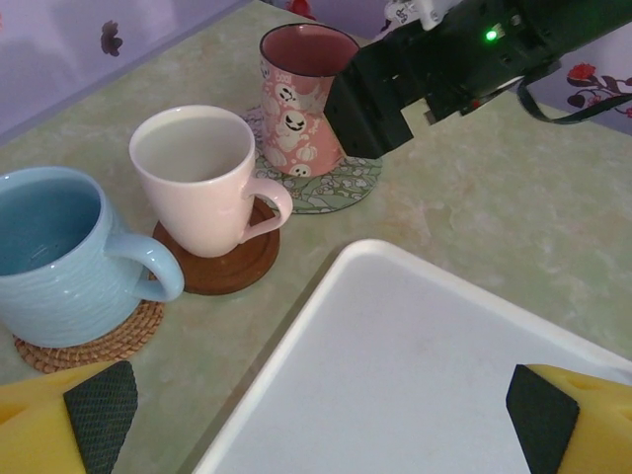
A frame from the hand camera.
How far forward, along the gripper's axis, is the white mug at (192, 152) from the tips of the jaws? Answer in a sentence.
Measured along the approach axis, the fingertips are short of the white mug by 21.9 cm.

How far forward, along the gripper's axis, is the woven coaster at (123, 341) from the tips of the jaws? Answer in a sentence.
Measured along the approach axis, the fingertips are short of the woven coaster at (123, 341) by 13.7 cm.

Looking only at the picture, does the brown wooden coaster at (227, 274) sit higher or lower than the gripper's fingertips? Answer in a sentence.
In the picture, the brown wooden coaster at (227, 274) appears higher than the gripper's fingertips.

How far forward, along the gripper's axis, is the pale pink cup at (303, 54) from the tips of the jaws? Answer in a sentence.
Measured along the approach axis, the fingertips are short of the pale pink cup at (303, 54) by 32.1 cm.

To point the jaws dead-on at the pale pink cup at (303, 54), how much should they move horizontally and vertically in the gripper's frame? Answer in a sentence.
To center the pale pink cup at (303, 54) on the tool axis, the gripper moves 1.9 cm to the left and 4.5 cm up.

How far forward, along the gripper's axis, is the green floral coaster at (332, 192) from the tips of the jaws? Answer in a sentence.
Measured along the approach axis, the fingertips are short of the green floral coaster at (332, 192) by 29.6 cm.

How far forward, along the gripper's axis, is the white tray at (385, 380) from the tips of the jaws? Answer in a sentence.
Measured along the approach axis, the fingertips are short of the white tray by 12.8 cm.

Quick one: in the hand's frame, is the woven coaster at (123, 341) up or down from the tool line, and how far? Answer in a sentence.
For the arm to point straight at the woven coaster at (123, 341), its up/down shift in the tool frame is 13.2 cm down.

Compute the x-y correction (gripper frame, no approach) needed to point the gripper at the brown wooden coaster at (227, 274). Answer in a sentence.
In the gripper's own frame, pointing the fingers straight at the brown wooden coaster at (227, 274) calls for a shift of 7.7 cm to the left and 10.9 cm down.

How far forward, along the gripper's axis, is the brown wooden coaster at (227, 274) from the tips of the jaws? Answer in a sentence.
Measured along the approach axis, the fingertips are short of the brown wooden coaster at (227, 274) by 19.3 cm.

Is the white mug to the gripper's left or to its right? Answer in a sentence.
Relative to my fingers, the white mug is on my left.

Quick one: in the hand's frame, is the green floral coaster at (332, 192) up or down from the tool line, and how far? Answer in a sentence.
The up/down offset of the green floral coaster at (332, 192) from the tool axis, in the gripper's frame, is 7.9 cm down.

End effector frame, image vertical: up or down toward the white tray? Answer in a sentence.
For the fingers to point right at the white tray, the wrist-cam view says move down.

